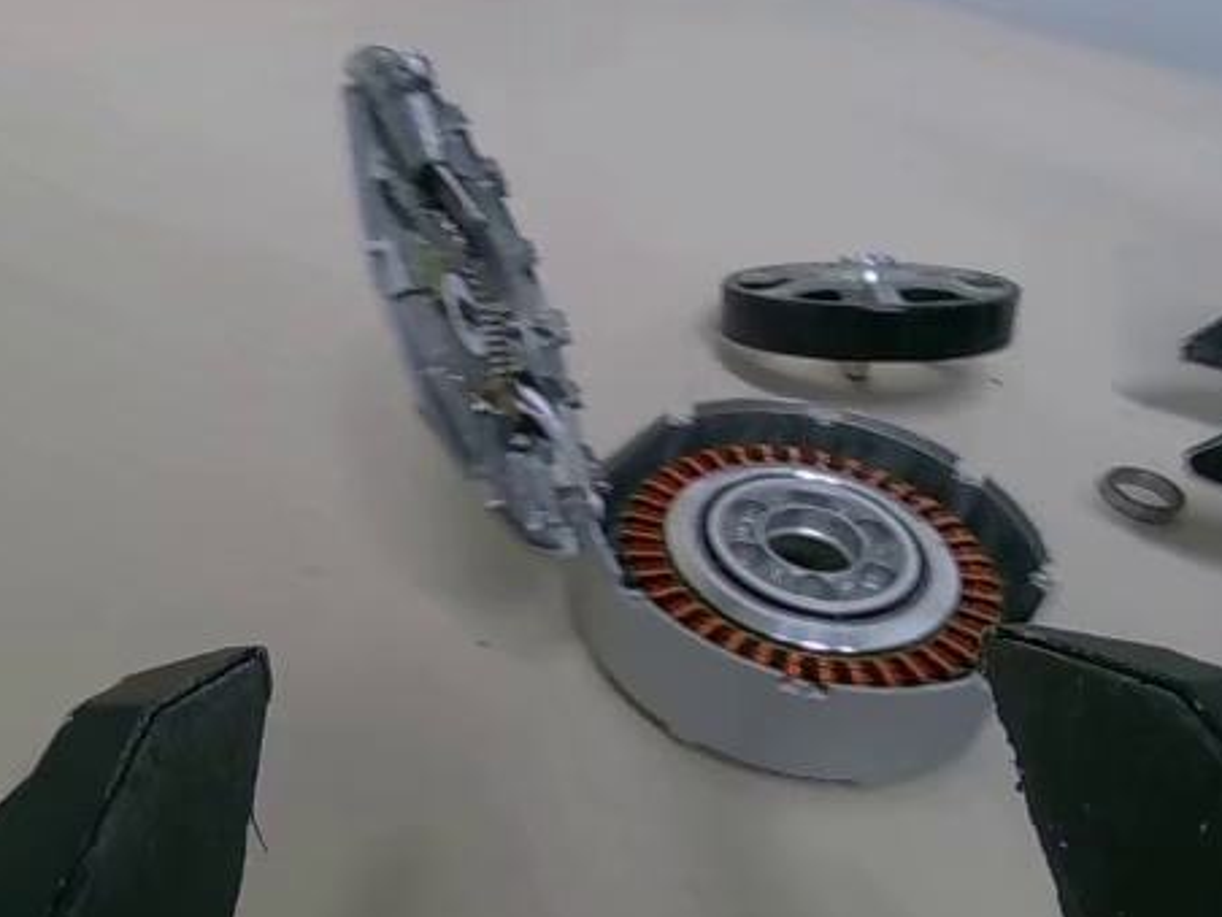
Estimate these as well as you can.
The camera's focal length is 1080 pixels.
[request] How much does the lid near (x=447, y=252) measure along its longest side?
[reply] I'd guess 76 millimeters.
